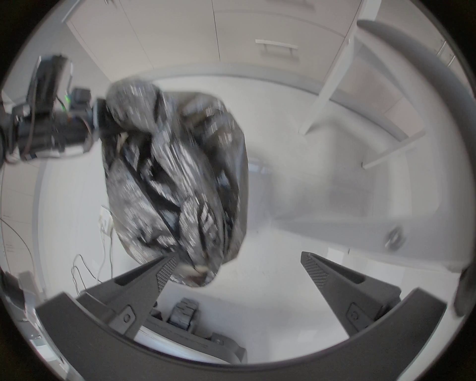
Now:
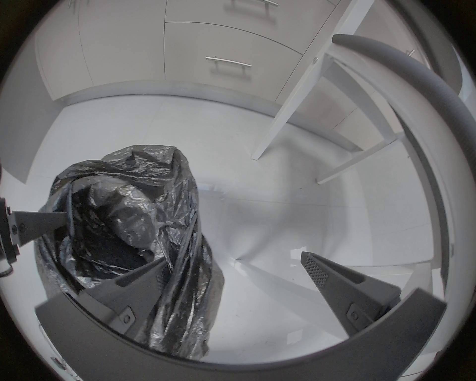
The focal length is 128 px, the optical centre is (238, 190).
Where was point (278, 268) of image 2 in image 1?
[311, 239]
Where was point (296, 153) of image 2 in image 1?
[344, 134]
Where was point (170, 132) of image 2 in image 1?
[226, 108]
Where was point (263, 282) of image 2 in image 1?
[294, 248]
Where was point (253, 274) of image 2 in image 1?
[286, 238]
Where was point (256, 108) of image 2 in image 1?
[306, 88]
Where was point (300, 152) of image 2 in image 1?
[348, 134]
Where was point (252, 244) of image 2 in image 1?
[291, 210]
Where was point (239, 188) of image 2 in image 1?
[286, 158]
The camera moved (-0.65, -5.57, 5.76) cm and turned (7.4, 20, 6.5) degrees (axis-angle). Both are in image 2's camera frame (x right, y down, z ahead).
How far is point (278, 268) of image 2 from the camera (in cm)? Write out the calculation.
Match in image 1: (311, 239)
Lens distortion: too large to triangulate
Depth by eye ≈ 36.5 cm
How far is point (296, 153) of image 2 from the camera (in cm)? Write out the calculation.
Match in image 1: (344, 134)
Lens distortion: too large to triangulate
Depth by eye ≈ 56.3 cm
